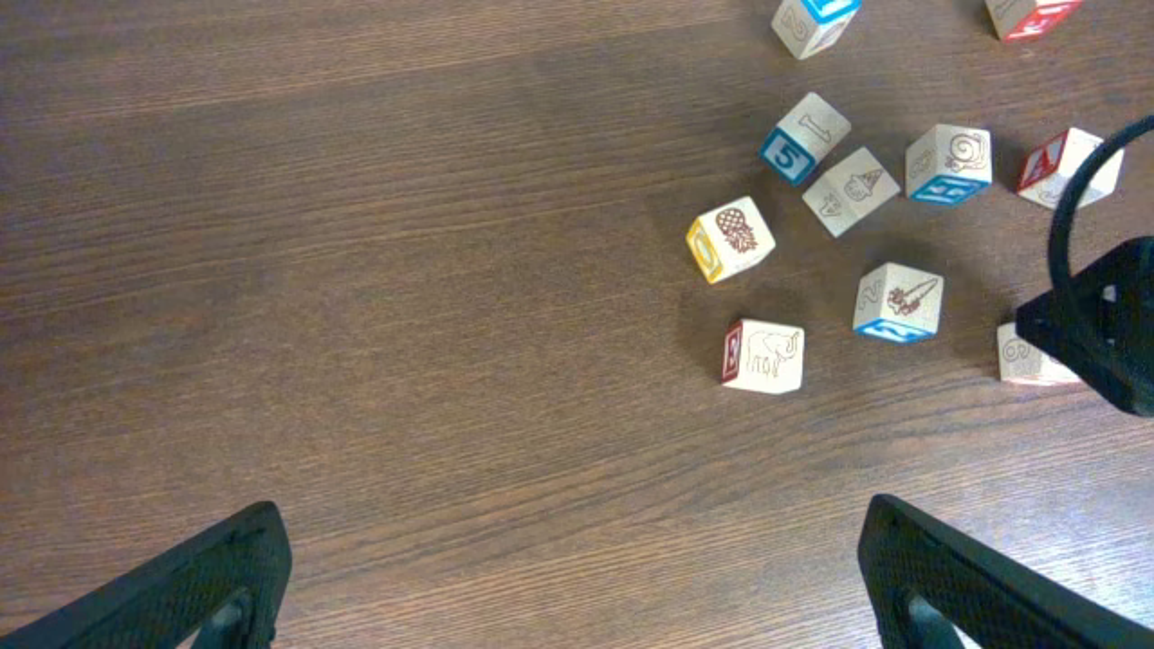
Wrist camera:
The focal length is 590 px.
Tell me the width of the pale block at (x=763, y=363) in the real world.

About 1.4 inches.

How far does the pale block at (x=763, y=363) lie from the point of view of this shot?

About 10.9 inches.

